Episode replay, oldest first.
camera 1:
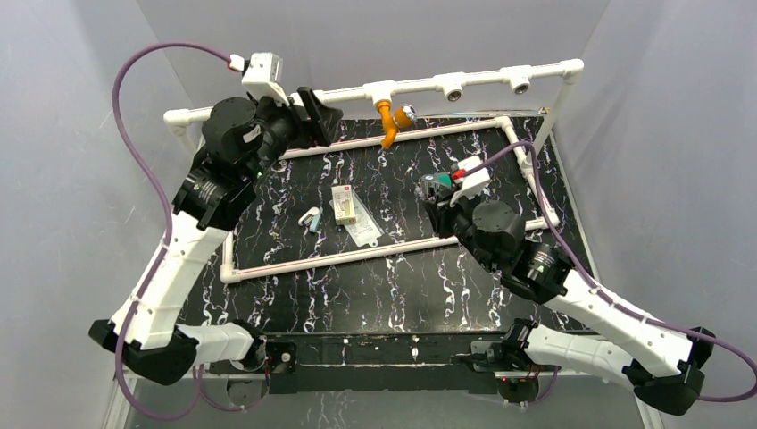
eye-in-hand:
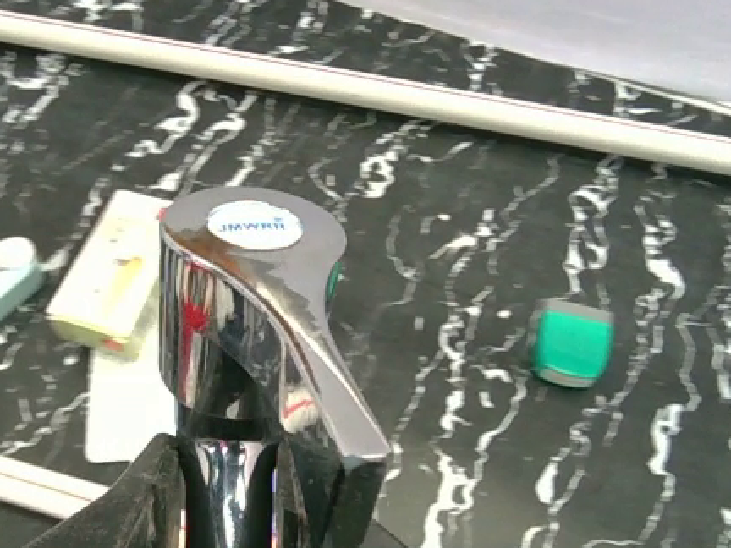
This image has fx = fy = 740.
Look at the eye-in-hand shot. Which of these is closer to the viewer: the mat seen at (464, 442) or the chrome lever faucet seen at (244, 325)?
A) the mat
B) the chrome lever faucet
B)
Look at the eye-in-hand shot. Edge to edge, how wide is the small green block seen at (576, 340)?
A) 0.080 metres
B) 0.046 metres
B)
